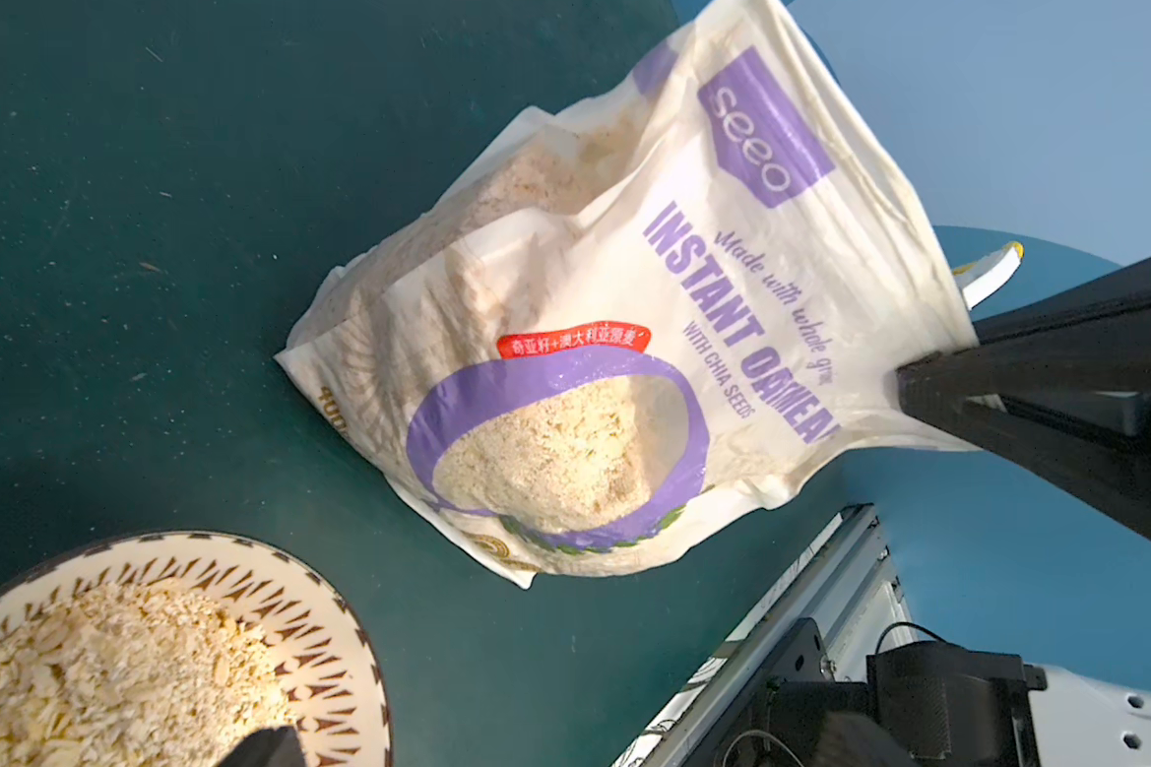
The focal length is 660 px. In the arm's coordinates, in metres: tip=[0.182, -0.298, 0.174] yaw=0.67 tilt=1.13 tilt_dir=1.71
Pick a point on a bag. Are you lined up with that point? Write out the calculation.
Bag: at (606, 352)
Spot straight below the gripper: (224, 703)
Error right in the image ≈ 0.044 m
Error up in the image ≈ 0.076 m
Image right, in the arm's axes = (cos(yaw), sin(yaw)) = (cos(0.67), sin(0.67)) = (0.784, 0.621)
Image up, in the arm's axes = (-sin(yaw), cos(yaw)) = (-0.621, 0.784)
Move = error right × image right + error up × image up = 0.044 × (0.784, 0.621) + 0.076 × (-0.621, 0.784) = (-0.013, 0.087) m
Goal = tip + move = (0.182, -0.298) + (-0.013, 0.087) = (0.169, -0.211) m
Length of the move = √((-0.013)² + 0.087²) = 0.088 m
Lined up (within 0.02 m)? 0.088 ≥ 0.02, so no
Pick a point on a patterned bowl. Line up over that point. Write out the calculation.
Patterned bowl: at (271, 591)
Spot straight below the gripper: (224, 703)
Error right in the image ≈ 0.004 m
Error up in the image ≈ 0.025 m
Image right, in the arm's axes = (cos(yaw), sin(yaw)) = (cos(0.67), sin(0.67)) = (0.784, 0.621)
Image up, in the arm's axes = (-sin(yaw), cos(yaw)) = (-0.621, 0.784)
Move = error right × image right + error up × image up = 0.004 × (0.784, 0.621) + 0.025 × (-0.621, 0.784) = (-0.012, 0.022) m
Goal = tip + move = (0.182, -0.298) + (-0.012, 0.022) = (0.170, -0.276) m
Length of the move = √((-0.012)² + 0.022²) = 0.025 m
Already lined up (within 0.02 m)? 0.025 ≥ 0.02, so no
